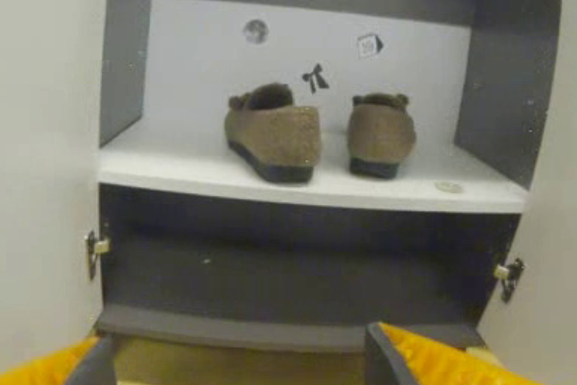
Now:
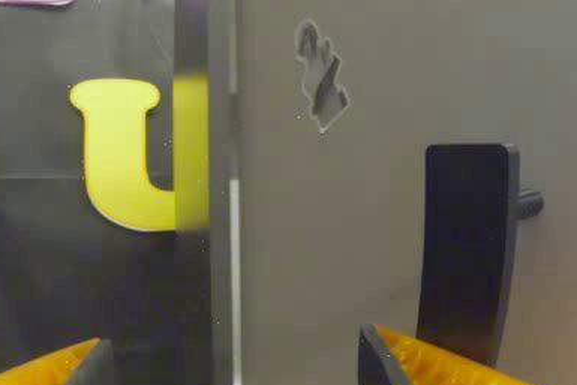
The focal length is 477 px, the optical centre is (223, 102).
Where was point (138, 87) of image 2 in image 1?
out of view
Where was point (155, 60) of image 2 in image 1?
out of view
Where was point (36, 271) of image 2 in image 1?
hidden
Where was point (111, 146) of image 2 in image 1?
hidden
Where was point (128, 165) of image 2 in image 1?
hidden
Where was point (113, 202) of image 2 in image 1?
hidden
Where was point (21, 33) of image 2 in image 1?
out of view
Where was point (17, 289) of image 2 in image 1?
hidden
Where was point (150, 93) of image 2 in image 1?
out of view
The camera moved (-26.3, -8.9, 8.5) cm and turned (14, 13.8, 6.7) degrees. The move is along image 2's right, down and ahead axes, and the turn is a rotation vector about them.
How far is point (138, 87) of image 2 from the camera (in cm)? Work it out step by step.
Match in image 1: out of view, so can't triangulate
Depth ≈ 90.0 cm
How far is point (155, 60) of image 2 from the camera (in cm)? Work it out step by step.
Match in image 1: out of view, so can't triangulate
Depth ≈ 93.0 cm
